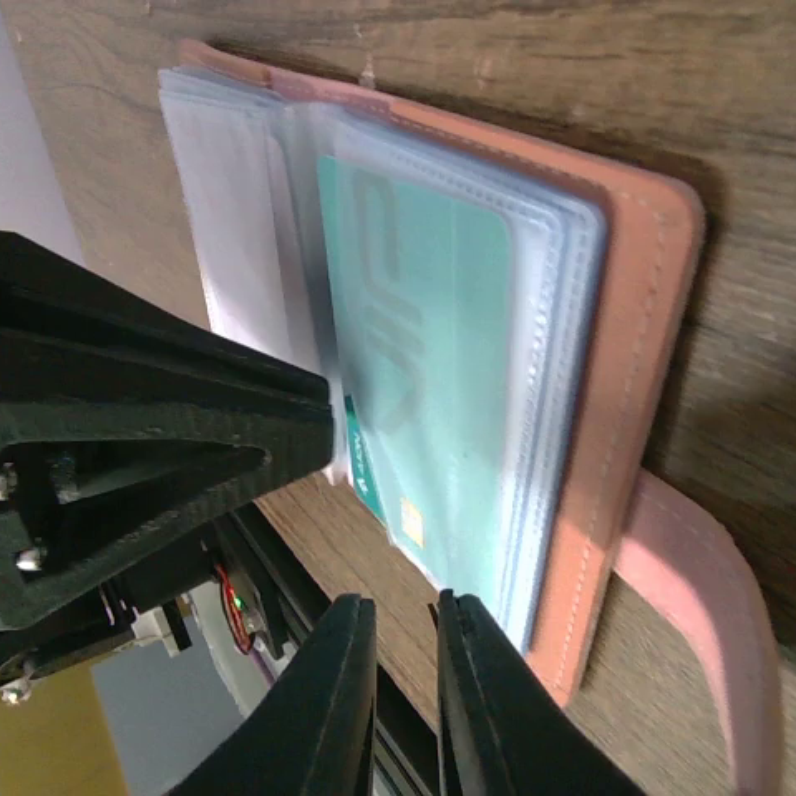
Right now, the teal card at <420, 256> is 5.9 centimetres from the gripper tips.
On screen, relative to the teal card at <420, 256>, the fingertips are lower.
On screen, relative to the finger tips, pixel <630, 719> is lower.
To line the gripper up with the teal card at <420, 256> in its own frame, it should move 0.2 centimetres right and 4.8 centimetres up.
